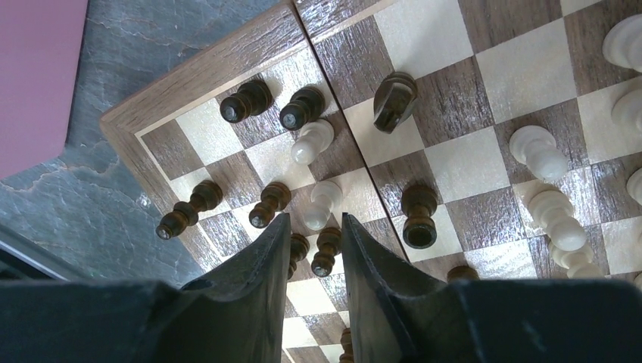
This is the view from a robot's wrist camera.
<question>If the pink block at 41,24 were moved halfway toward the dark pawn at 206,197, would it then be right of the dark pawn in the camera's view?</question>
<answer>No</answer>
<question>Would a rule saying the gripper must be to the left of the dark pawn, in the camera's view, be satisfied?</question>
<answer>No</answer>
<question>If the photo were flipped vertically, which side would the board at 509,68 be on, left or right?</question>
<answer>Right</answer>
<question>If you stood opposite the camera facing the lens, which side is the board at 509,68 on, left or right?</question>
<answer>Left</answer>
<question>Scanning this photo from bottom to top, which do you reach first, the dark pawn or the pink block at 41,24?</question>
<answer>The dark pawn</answer>
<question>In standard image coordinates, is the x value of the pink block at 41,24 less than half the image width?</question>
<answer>Yes</answer>
